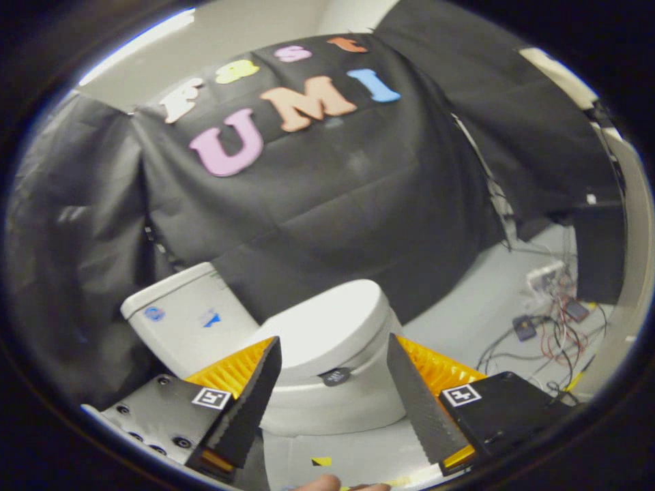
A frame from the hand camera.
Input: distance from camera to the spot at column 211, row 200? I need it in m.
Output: 0.814
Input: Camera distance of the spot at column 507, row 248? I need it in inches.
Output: 41.0
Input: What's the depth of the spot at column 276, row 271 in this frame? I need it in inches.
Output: 33.2
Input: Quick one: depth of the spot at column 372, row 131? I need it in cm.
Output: 79.3
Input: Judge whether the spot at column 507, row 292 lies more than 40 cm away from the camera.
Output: yes
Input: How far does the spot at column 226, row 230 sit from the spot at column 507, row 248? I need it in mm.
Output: 1516
